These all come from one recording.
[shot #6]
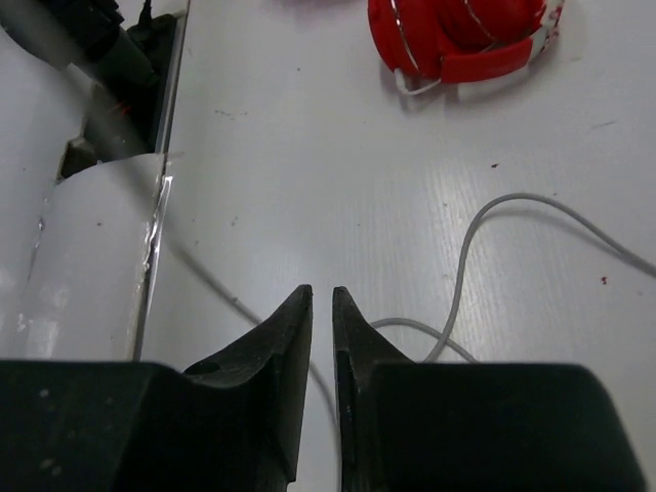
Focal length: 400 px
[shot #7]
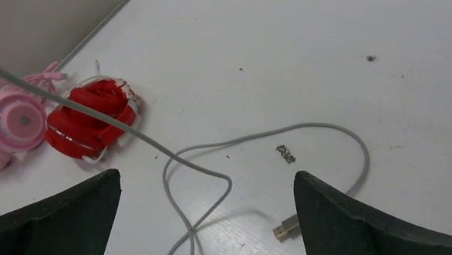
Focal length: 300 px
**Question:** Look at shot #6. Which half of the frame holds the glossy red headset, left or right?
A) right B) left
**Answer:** A

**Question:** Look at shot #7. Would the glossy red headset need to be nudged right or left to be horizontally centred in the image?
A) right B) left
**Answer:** A

